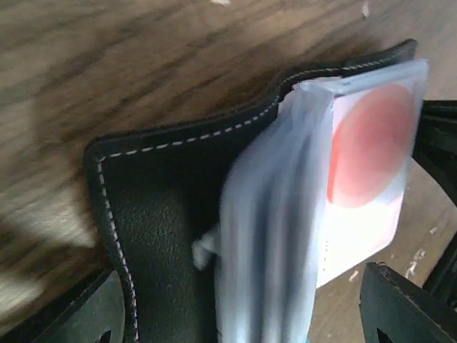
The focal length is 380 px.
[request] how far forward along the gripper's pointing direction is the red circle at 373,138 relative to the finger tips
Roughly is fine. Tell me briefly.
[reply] Roughly 2 inches.
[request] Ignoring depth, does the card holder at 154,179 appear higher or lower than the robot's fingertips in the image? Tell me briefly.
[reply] The card holder at 154,179 is higher in the image.
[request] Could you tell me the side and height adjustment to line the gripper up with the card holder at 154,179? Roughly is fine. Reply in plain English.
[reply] Needs 1 inch left and 1 inch up to point at the card holder at 154,179.
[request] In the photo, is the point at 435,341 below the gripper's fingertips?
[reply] Yes.
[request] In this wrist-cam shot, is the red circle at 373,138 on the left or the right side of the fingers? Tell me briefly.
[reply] My answer: right.
